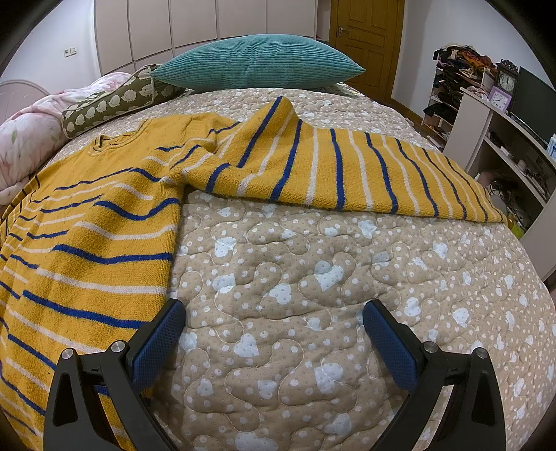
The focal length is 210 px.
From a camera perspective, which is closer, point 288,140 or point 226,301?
point 226,301

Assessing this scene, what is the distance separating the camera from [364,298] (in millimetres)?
105

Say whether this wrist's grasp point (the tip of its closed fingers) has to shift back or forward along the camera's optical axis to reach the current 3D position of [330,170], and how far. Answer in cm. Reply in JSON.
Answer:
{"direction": "forward", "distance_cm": 3.1}

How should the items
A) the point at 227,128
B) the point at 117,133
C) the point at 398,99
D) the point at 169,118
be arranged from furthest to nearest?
the point at 398,99 > the point at 117,133 > the point at 169,118 > the point at 227,128

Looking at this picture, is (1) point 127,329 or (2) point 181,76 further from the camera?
(2) point 181,76

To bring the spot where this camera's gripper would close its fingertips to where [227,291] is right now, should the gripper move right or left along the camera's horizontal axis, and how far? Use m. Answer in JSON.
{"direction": "left", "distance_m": 0.026}

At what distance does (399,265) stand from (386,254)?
1.1 centimetres

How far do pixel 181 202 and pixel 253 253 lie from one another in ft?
0.247

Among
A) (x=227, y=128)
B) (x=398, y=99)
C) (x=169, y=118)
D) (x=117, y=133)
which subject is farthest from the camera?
(x=398, y=99)

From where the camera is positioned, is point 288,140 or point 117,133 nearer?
point 288,140

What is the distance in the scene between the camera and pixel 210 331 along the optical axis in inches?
3.75

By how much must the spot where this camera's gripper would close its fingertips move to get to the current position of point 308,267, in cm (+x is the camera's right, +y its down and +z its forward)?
(1.8, -2.0, -1.2)

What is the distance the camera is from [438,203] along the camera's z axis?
0.141 metres

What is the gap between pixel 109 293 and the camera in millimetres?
96

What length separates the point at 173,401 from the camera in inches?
2.77

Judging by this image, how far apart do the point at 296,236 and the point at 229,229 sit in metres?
0.043

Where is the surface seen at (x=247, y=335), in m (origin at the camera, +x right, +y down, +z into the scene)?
(-0.013, 0.047, 0.094)

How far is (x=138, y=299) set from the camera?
0.097 m

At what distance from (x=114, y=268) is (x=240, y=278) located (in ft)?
0.273

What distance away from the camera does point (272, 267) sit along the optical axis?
118 mm

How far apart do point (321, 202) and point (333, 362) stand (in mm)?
99

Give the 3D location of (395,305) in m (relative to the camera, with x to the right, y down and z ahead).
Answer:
(0.067, 0.037, 0.101)

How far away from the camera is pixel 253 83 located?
1.083ft

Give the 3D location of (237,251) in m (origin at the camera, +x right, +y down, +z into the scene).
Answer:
(-0.022, 0.008, 0.125)

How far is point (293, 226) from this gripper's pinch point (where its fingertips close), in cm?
4.6

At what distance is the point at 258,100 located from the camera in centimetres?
29.3

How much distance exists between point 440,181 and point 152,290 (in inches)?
9.92
